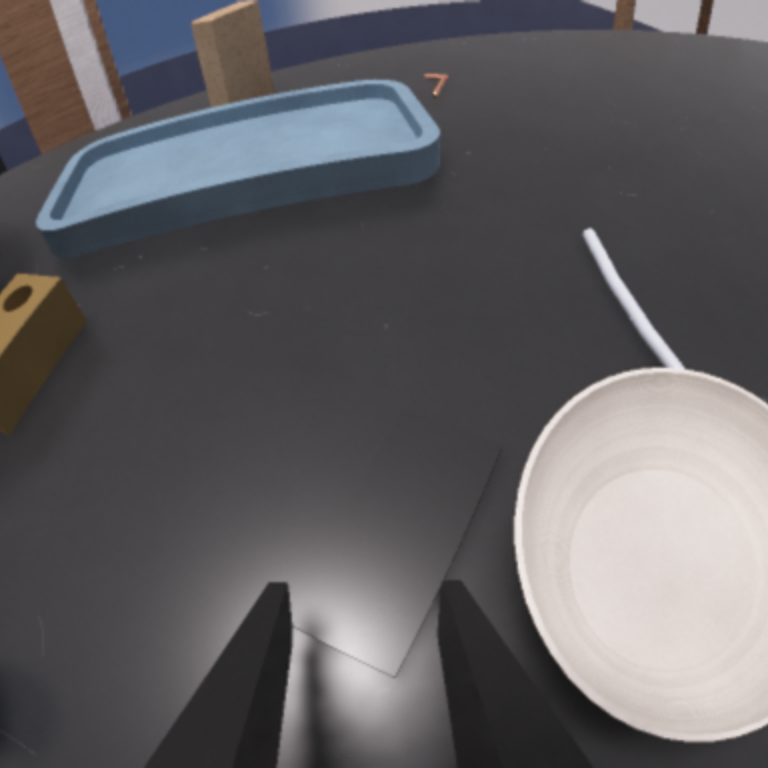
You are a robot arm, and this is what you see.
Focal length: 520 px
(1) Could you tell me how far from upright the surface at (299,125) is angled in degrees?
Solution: 90 degrees
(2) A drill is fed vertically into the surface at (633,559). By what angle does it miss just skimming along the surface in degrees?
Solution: 90 degrees
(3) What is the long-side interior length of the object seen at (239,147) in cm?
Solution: 19.9cm
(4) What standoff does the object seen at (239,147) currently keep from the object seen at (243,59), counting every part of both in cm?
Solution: 0.6cm
